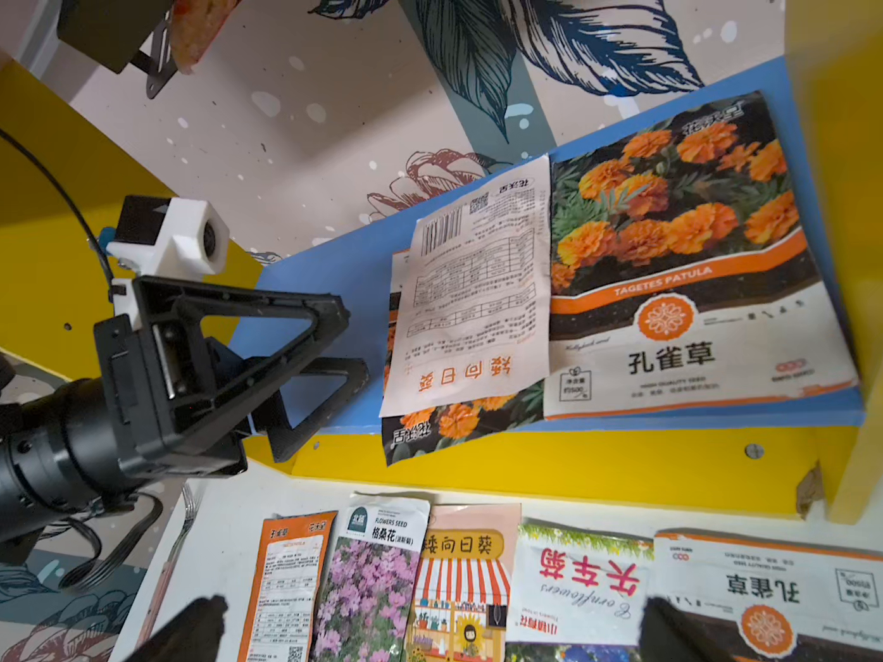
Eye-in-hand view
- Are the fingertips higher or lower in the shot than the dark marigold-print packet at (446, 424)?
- Lower
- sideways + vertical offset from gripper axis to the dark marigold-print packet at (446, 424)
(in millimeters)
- Right: 11 millimeters, down: 45 millimeters
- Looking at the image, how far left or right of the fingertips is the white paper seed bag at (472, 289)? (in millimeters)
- Right: 29 millimeters
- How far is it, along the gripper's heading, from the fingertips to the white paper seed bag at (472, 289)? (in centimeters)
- 20.9 centimeters
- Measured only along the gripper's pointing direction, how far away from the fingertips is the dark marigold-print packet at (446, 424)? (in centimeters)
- 14.4 centimeters
